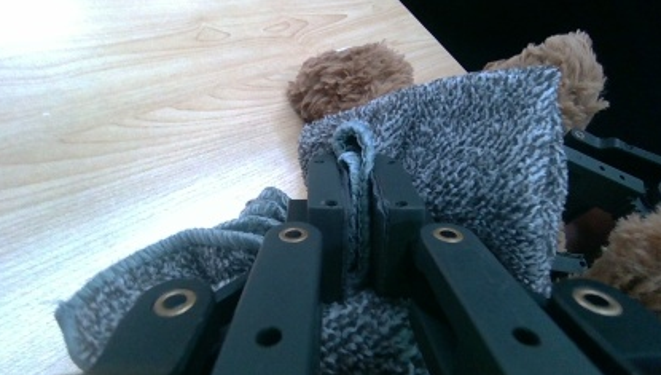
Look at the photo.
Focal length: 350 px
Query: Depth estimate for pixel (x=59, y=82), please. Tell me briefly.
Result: Close to 19.2cm.
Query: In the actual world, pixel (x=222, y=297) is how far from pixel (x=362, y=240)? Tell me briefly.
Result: Close to 4.2cm.
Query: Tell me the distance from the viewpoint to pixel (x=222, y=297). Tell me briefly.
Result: Roughly 6.7cm from the viewpoint.
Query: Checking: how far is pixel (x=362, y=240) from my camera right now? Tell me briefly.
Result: 9.6cm, roughly.
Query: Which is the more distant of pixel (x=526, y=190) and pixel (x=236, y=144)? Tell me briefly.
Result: That's pixel (x=236, y=144).
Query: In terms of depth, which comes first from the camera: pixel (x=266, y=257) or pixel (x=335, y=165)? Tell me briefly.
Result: Pixel (x=266, y=257), by the look of it.
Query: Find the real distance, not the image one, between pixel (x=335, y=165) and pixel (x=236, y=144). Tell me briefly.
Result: They're about 14.1cm apart.
